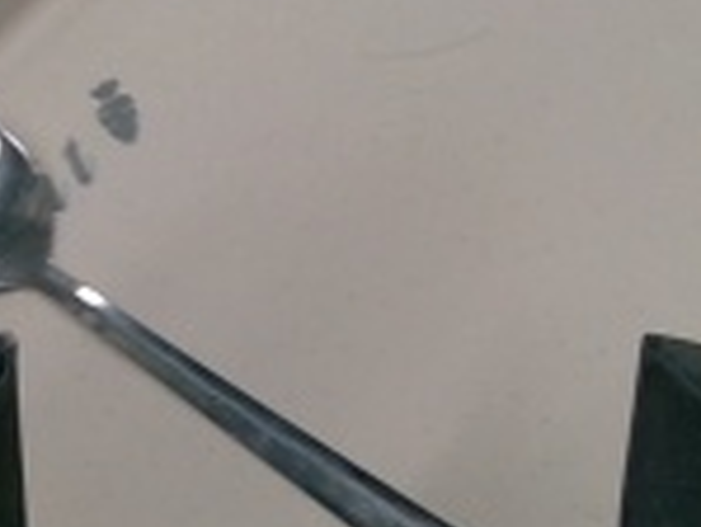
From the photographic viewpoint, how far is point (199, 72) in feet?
0.70

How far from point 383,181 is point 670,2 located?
0.06m

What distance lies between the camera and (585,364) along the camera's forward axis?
0.16 meters

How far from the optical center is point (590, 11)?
0.20m

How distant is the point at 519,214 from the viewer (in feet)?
0.59

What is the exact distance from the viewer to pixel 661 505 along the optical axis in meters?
0.10

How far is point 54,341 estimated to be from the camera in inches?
7.31

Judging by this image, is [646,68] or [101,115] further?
[101,115]

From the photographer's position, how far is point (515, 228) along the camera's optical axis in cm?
17.8

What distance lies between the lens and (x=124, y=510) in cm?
16.4

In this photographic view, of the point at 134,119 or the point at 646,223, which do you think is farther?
the point at 134,119

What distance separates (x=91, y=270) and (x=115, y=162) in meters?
0.03

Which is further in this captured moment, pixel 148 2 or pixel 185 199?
pixel 148 2

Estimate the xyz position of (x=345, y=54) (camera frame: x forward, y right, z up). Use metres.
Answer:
(0.208, -0.002, 0.041)

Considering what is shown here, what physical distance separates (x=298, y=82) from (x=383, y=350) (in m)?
0.06

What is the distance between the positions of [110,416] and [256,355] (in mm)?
28

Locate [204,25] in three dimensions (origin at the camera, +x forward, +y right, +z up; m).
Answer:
(0.221, -0.032, 0.051)

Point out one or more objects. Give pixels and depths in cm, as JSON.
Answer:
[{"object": "spoon", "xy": [232, 411], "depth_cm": 16.9}]
